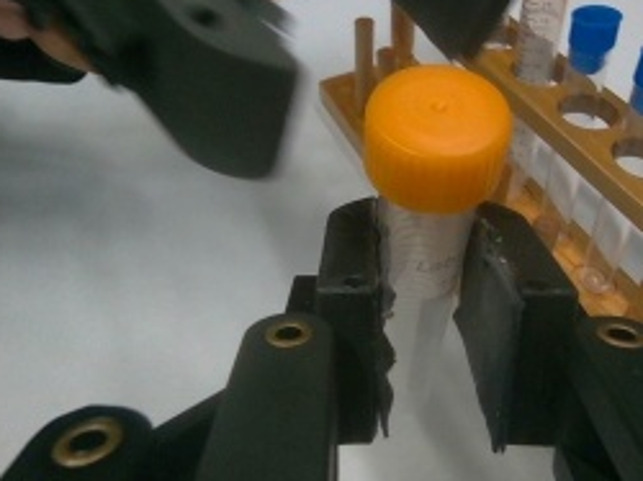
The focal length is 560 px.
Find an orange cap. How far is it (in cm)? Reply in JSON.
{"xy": [438, 114], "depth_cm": 6.7}
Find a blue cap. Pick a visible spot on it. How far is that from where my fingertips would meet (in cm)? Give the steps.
Where the fingertips would meet: at (411, 250), depth ≈ 11.2 cm
Blue cap: at (597, 19), depth ≈ 18.7 cm
Ahead = object depth − fingertip depth = 18.7 − 11.2 = 7.5 cm
Right of the fingertips ≈ 6.9 cm
Down from the fingertips ≈ -7.3 cm
Distance = √(ahead² + right² + down²) = √(7.5² + 6.9² + (-7.3)²) = 12.5 cm
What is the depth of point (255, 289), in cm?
26.2
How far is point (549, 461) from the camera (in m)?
0.21
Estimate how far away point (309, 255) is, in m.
0.28
